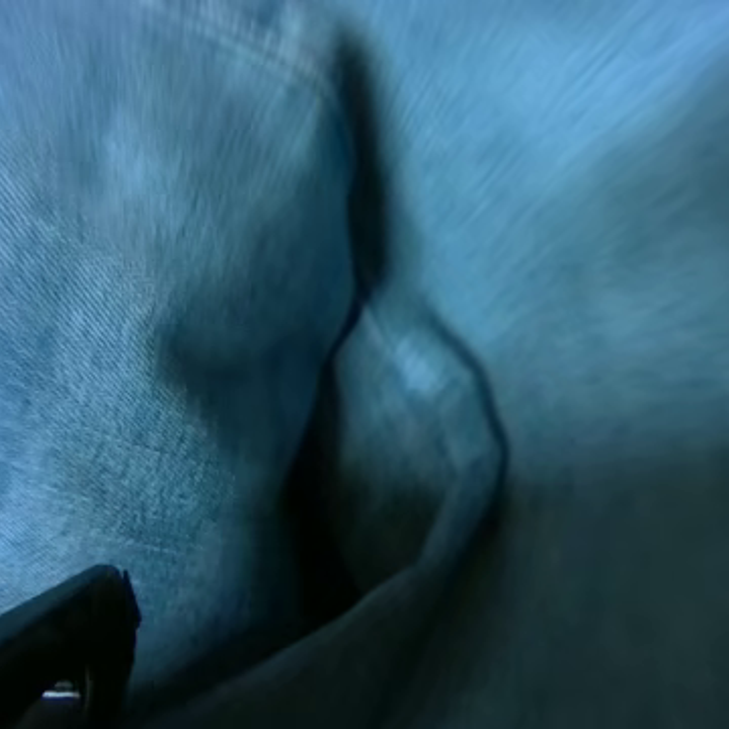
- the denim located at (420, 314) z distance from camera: 6.2 inches
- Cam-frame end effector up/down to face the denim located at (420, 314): up
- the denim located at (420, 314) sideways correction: left by 0.2 inches
